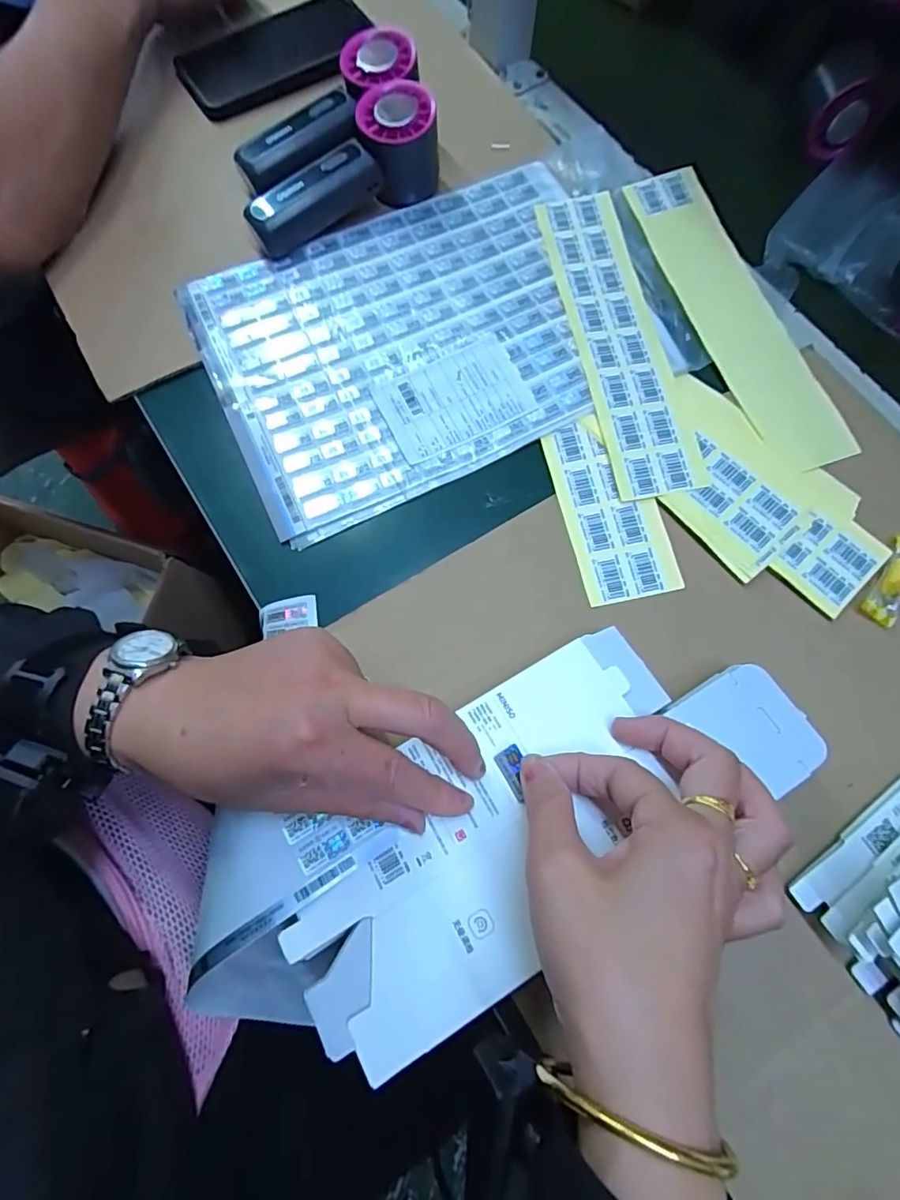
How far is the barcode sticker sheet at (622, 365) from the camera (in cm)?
38.7
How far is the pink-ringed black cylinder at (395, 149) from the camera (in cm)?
40.4
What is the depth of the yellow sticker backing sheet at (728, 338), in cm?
38.7
